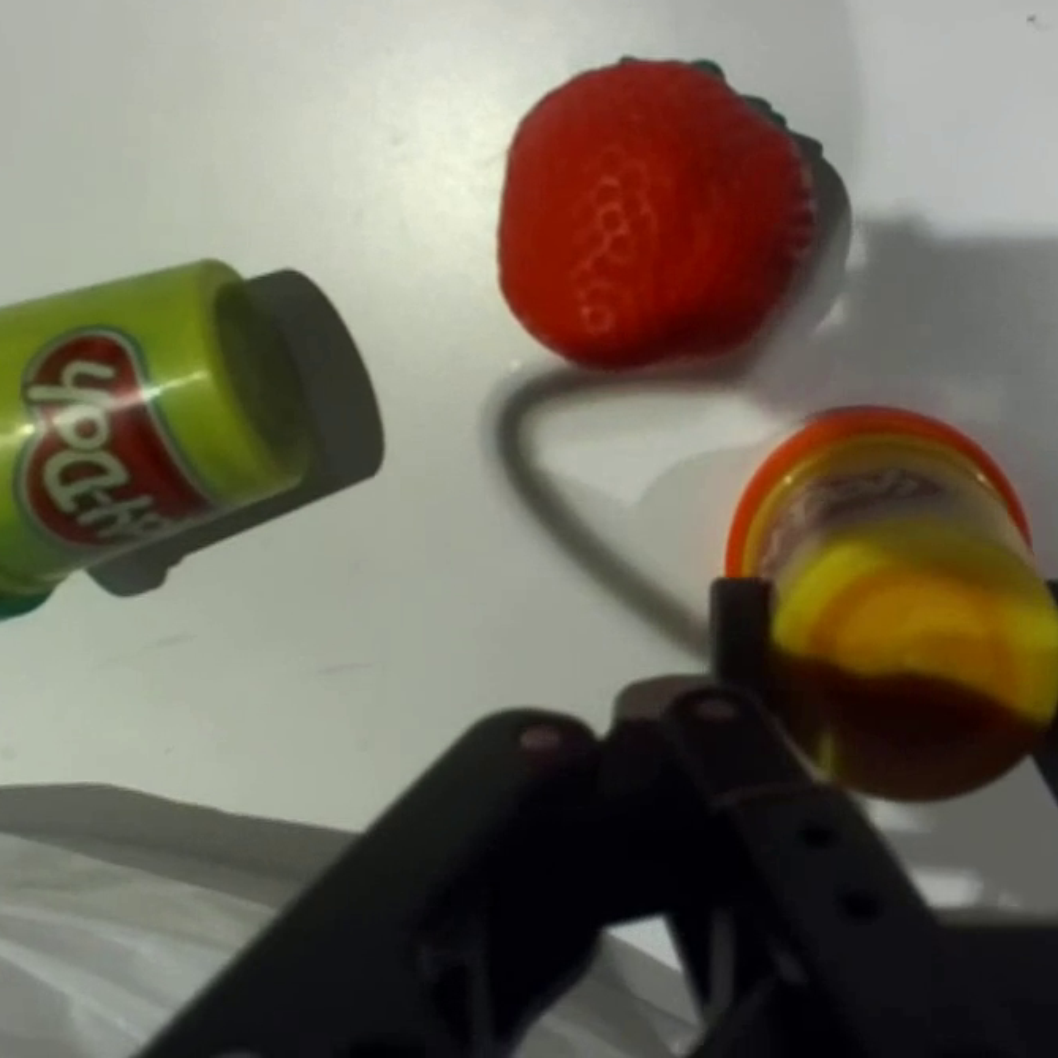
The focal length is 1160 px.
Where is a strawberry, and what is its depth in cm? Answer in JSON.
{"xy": [653, 233], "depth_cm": 15.1}
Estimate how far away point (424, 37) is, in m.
0.190
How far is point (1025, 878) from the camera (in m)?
0.213
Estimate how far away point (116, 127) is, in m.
0.198
